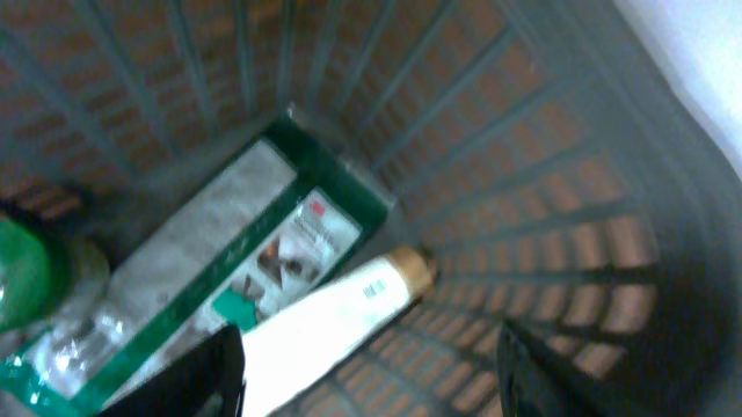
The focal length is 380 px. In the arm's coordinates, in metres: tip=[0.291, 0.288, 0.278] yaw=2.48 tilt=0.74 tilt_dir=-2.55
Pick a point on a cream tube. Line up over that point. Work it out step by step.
Cream tube: pixel (307, 337)
Going straight down, the gripper lands at: (295, 314)
Gap right in the image ~ 0.010 m
Gap up in the image ~ -0.018 m
Image right, in the arm's axes = (cos(yaw), sin(yaw)) = (cos(2.48), sin(2.48)) = (-0.789, 0.614)
Image up, in the arm's axes = (-sin(yaw), cos(yaw)) = (-0.614, -0.789)
Move = gap right * image right + gap up * image up = 0.010 * (-0.789, 0.614) + (-0.018) * (-0.614, -0.789) = (0.003, 0.020) m
New position = tip + move = (0.291, 0.288) + (0.003, 0.020) = (0.294, 0.308) m
Length of the move = sqrt(0.003**2 + 0.020**2) = 0.02022 m
Already lined up (within 0.02 m)? 0.02022 >= 0.02, so no
